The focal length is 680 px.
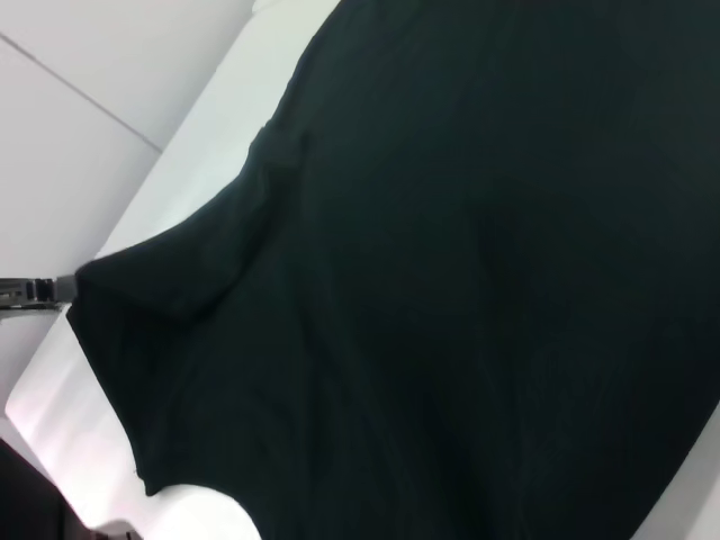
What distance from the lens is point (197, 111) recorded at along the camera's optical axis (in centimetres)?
86.3

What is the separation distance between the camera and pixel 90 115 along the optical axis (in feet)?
2.922

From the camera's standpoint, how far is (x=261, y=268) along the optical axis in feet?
1.665

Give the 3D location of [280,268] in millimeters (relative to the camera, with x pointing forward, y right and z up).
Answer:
(487, -62, 3)

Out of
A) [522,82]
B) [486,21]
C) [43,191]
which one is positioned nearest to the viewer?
[522,82]

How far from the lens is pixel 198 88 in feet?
3.166

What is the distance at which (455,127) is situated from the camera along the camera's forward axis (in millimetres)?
416

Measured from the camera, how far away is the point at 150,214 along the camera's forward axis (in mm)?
771

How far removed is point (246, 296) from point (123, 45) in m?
0.559

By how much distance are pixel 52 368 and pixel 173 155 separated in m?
0.282

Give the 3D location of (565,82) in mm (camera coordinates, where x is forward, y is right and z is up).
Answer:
(372, 107, 103)

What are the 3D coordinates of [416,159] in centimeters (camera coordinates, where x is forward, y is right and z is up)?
(42.8, 3.1, 7.1)

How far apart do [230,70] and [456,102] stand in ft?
1.660

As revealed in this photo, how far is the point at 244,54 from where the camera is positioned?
2.773 feet

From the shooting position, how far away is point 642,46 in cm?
34.7

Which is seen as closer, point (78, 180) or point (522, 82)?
point (522, 82)

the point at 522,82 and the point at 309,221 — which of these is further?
the point at 309,221

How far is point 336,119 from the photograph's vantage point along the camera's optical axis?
0.533 meters

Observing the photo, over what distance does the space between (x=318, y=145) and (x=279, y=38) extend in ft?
0.970

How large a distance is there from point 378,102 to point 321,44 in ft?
0.597

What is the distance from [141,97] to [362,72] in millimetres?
488

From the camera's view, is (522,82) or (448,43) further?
(448,43)

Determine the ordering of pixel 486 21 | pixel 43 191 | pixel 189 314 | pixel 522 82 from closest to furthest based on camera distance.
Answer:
pixel 522 82 < pixel 486 21 < pixel 189 314 < pixel 43 191
